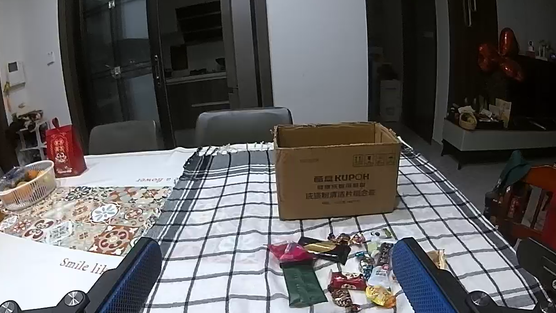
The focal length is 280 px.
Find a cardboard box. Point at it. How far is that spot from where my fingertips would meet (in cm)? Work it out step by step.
Where the fingertips would meet: at (276, 233), depth ≈ 13.1 cm
Cardboard box: at (334, 169), depth ≈ 49.0 cm
Forward = object depth - fingertip depth = 49.0 - 13.1 = 35.9 cm
Right of the fingertips ≈ 10.2 cm
Down from the fingertips ≈ -1.8 cm
Total distance = sqrt(forward^2 + right^2 + down^2) = sqrt(35.9^2 + 10.2^2 + (-1.8)^2) = 37.4 cm
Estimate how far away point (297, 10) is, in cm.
146.2
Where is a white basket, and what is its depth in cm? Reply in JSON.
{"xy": [48, 184], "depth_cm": 70.7}
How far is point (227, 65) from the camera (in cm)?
189.0
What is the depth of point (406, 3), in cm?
291.2
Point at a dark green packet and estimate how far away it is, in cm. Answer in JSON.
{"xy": [301, 280], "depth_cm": 37.8}
